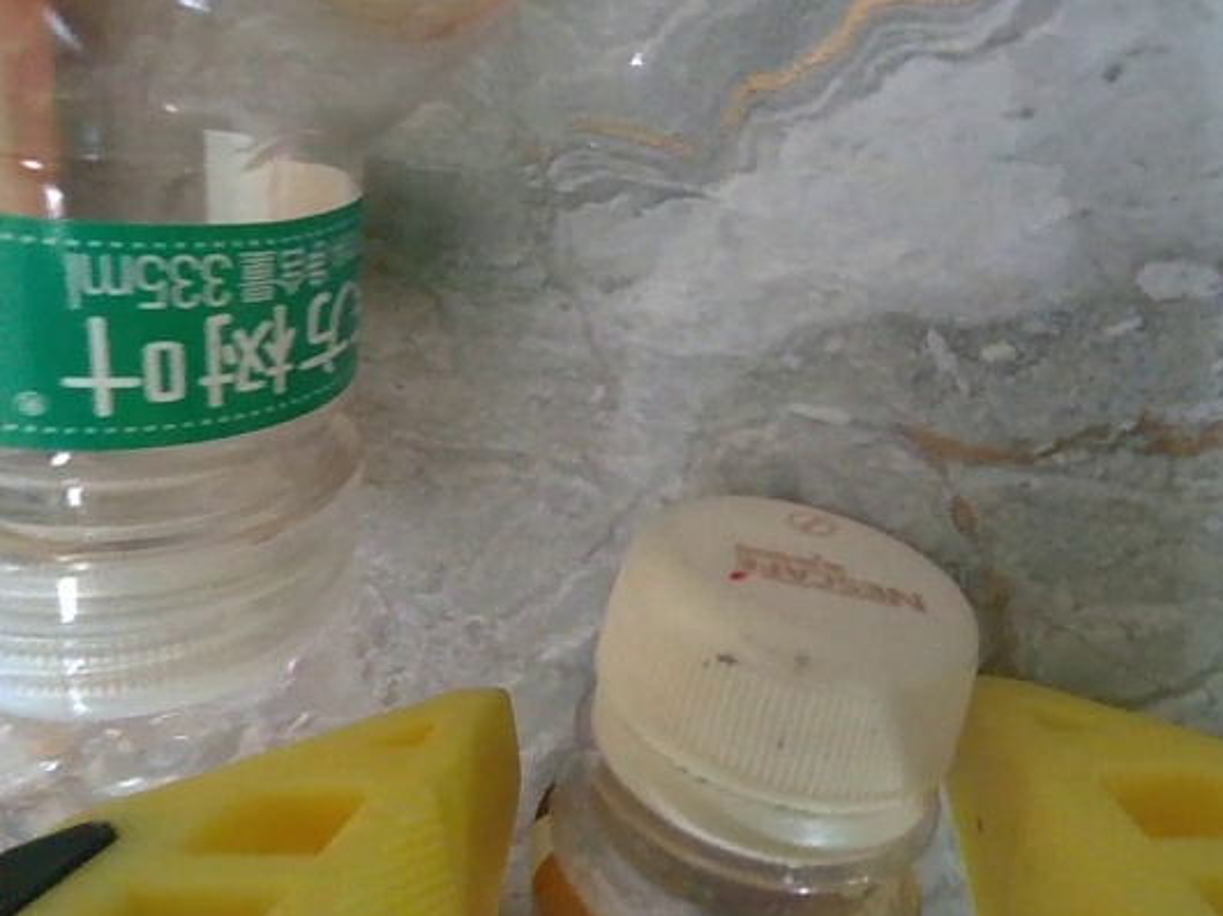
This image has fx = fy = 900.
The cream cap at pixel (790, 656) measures 3 cm across.
